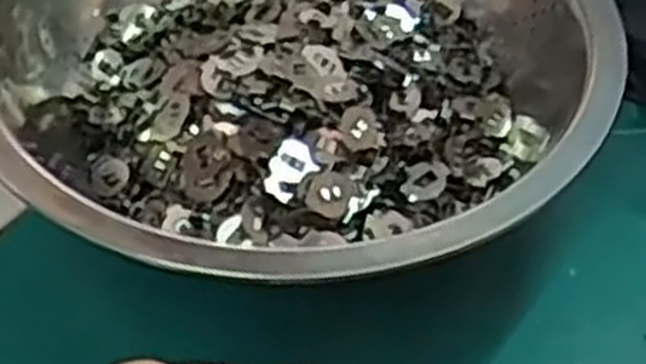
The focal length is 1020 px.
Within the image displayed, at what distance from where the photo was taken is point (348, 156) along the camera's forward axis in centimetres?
38.2

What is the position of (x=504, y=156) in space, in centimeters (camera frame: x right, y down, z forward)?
(7.7, -1.1, 43.3)

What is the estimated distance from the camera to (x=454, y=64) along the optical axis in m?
0.469

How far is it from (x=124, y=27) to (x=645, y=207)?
25.2 cm

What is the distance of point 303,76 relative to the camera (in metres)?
0.400

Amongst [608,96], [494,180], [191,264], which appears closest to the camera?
[191,264]

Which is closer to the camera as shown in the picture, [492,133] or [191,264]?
[191,264]

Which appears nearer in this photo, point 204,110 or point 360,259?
point 360,259

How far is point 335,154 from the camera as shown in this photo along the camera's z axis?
38.1 cm

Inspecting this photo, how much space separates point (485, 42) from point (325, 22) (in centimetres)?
9.3

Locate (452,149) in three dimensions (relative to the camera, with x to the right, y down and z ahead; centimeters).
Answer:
(5.4, -1.4, 42.3)

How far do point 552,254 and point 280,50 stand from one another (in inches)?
5.53

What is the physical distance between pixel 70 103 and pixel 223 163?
0.101 meters

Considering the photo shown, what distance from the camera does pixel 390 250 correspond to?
337 mm

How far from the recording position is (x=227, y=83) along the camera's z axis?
39.8cm

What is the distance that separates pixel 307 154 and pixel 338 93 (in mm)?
31

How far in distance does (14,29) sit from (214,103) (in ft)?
0.369

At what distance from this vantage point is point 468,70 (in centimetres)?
46.9

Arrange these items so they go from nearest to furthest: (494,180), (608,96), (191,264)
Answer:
(191,264) < (608,96) < (494,180)

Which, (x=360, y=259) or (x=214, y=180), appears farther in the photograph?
(x=214, y=180)

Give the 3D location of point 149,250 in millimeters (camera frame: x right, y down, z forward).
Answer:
(-56, 22, 332)

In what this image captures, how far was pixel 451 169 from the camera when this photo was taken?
0.417 meters

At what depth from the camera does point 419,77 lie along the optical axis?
0.430 m
